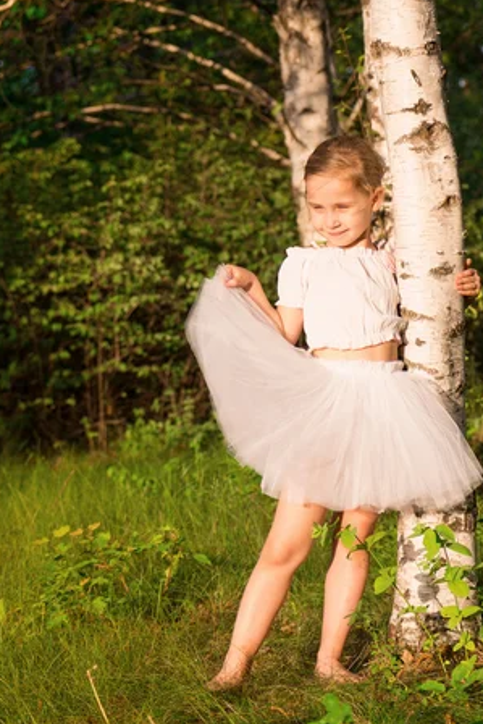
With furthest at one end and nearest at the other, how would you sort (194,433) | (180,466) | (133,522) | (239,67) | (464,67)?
(464,67) → (239,67) → (194,433) → (180,466) → (133,522)

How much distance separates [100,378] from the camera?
882cm

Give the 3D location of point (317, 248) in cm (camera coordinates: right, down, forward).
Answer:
(27, -40, 408)

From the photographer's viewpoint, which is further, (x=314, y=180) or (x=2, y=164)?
(x=2, y=164)

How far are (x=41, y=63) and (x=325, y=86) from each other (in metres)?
4.84

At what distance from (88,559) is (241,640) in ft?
3.48

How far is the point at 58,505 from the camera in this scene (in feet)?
19.9

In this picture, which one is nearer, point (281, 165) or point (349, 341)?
point (349, 341)

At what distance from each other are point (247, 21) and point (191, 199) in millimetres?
2819

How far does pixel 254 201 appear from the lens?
9.27 m

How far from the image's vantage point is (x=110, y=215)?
8542 millimetres

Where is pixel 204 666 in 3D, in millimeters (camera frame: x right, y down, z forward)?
(-130, 1062, 4040)

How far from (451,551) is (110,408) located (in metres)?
5.25

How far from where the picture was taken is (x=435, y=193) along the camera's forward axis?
385 cm

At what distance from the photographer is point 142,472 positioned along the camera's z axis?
23.1 ft

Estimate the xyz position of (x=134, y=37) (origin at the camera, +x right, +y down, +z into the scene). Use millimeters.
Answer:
(-875, -2659, 9629)

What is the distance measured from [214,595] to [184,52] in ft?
18.0

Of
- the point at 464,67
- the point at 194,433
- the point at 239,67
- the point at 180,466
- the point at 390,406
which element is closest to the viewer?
the point at 390,406

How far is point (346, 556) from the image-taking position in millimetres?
3927

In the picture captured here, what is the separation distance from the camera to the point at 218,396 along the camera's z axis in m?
3.84

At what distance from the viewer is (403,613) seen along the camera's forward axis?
3805mm

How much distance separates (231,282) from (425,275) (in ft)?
2.11

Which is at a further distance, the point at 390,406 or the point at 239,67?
the point at 239,67
